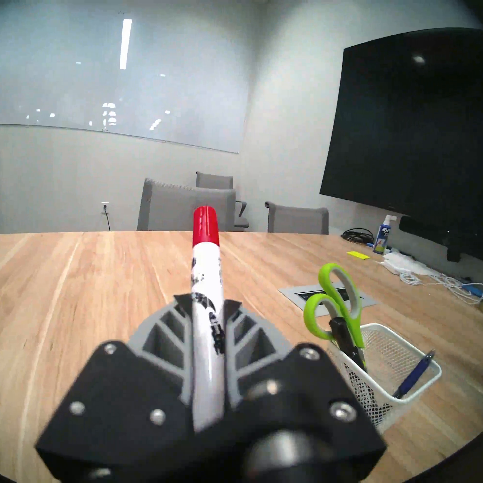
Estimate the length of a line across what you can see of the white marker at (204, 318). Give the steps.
True span ≈ 1.3 cm
Edges: (192, 319), (223, 318)
Span in the image = √((223 − 192)² + (319 − 318)²) = 31 px
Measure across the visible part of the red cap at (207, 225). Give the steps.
True span ≈ 1.7 cm
Edges: (193, 226), (217, 225)
Span in the image = √((217 − 193)² + (226 − 225)²) = 24 px
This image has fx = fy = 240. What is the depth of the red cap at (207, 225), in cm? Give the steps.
Distance = focal length × true span ÷ span in the image = 240 × 1.7 ÷ 24 = 17.0 cm
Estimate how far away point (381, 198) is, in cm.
112.1
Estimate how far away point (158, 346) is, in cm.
8.9
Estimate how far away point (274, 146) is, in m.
2.15
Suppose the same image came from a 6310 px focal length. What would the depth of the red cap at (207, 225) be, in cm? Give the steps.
Distance = focal length × true span ÷ span in the image = 6310 × 1.7 ÷ 24 = 447.0 cm
